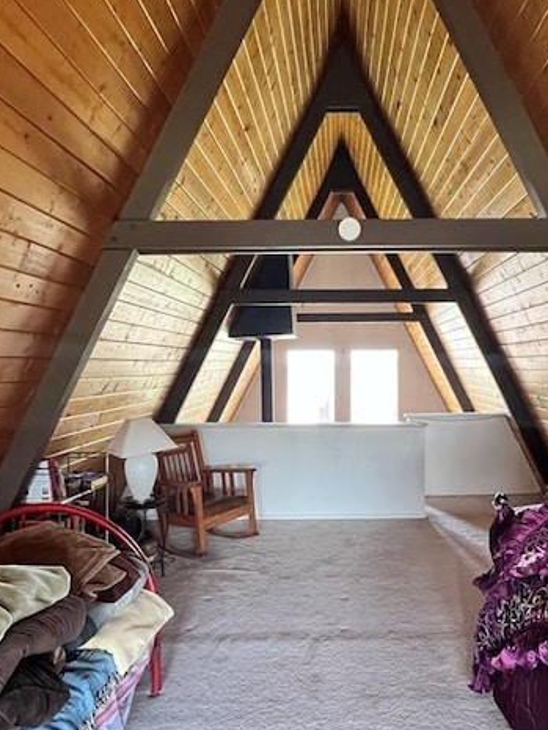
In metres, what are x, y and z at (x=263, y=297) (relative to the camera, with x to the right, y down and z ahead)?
(-0.06, -0.53, 4.87)

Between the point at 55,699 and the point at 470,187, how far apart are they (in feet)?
10.4

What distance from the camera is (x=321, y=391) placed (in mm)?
8385

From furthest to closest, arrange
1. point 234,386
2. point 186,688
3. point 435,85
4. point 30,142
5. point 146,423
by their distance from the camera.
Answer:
point 234,386 → point 146,423 → point 435,85 → point 186,688 → point 30,142

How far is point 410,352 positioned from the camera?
27.0ft

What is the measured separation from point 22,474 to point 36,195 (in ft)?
4.81

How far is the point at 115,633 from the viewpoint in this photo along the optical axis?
2.05 meters

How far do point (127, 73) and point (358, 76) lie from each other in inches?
90.0

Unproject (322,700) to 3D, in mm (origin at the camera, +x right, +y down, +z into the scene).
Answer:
(198, 1306, 2341)

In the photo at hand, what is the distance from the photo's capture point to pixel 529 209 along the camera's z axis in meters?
3.07

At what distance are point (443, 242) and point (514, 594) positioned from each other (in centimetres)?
153

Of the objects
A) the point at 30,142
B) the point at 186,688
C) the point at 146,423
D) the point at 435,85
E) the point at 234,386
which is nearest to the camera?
the point at 30,142

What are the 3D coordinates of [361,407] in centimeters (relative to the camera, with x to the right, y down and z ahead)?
(124, 59, 832)

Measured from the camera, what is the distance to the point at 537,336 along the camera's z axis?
3.87 meters

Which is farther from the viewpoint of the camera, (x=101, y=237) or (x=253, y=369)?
(x=253, y=369)

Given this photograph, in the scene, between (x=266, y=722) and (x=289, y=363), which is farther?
(x=289, y=363)

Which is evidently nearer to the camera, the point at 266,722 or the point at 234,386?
the point at 266,722

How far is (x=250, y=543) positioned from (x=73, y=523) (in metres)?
1.44

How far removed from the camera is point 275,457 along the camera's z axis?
5201mm

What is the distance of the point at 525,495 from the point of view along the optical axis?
5.56m

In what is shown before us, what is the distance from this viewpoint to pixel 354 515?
511 centimetres

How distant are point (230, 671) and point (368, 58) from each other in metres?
3.61

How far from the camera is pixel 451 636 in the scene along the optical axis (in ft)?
9.25
